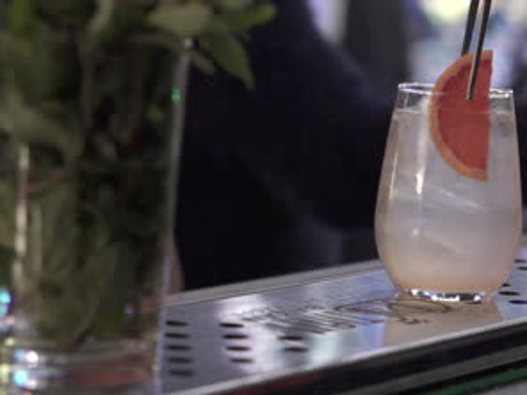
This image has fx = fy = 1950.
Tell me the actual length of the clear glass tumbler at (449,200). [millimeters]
about 118 millimeters

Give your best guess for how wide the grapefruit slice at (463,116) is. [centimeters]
about 3.3 centimeters

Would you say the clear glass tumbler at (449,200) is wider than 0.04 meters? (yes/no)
yes

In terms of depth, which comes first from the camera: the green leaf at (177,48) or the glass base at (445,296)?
the green leaf

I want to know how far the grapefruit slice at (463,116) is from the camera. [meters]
about 1.102 meters

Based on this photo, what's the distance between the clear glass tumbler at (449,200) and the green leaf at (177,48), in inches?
about 9.9 inches

